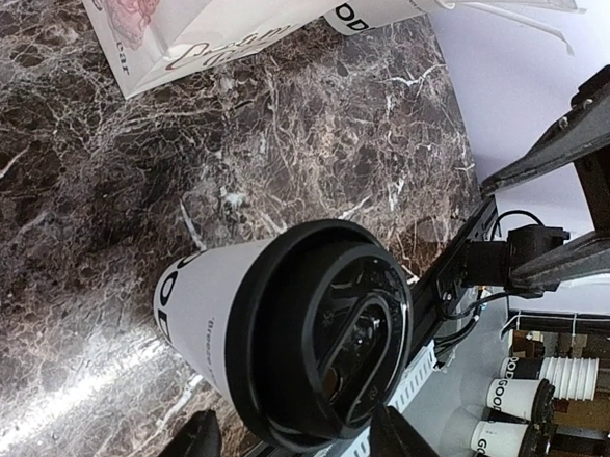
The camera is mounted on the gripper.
what's the gap in depth from the spot at pixel 170,455 to the spot at pixel 71,167
Use a full sentence. From the viewpoint, the spot at pixel 71,167 is farther than the spot at pixel 170,455 by approximately 9.4 cm.
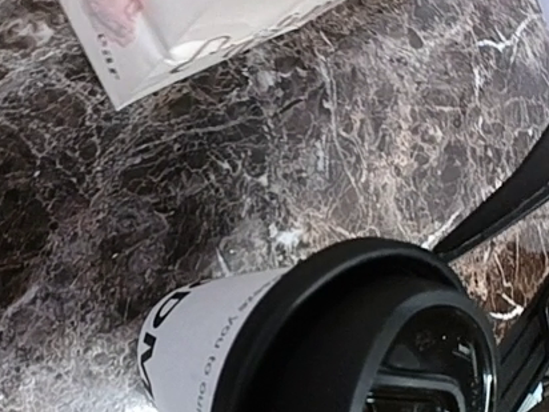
what's the gap in depth from the spot at pixel 271,351 to the spot at pixel 13,186
Use a full sentence. From the viewpoint, the spot at pixel 13,186 is farther than the spot at pixel 271,351 by approximately 7.2 cm.
